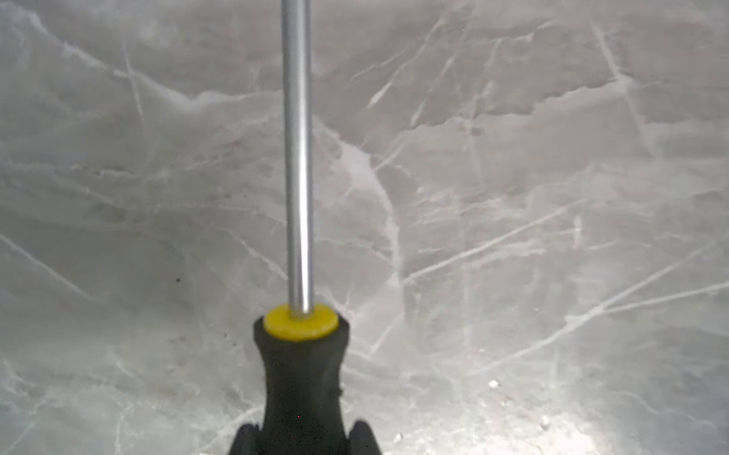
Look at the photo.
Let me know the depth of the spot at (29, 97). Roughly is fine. Looks like 15 cm.
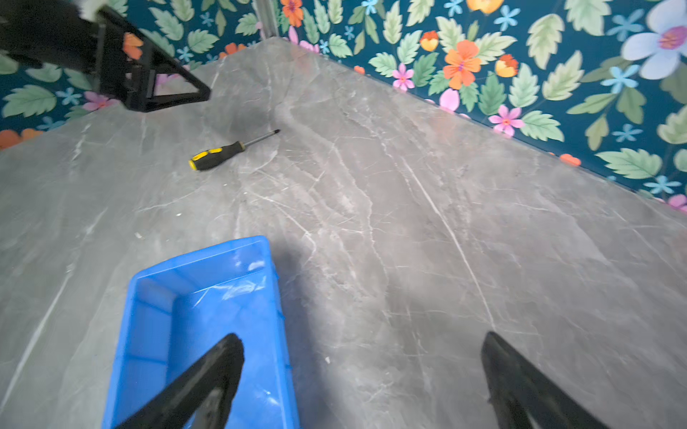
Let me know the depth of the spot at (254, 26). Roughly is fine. Looks like 71 cm.
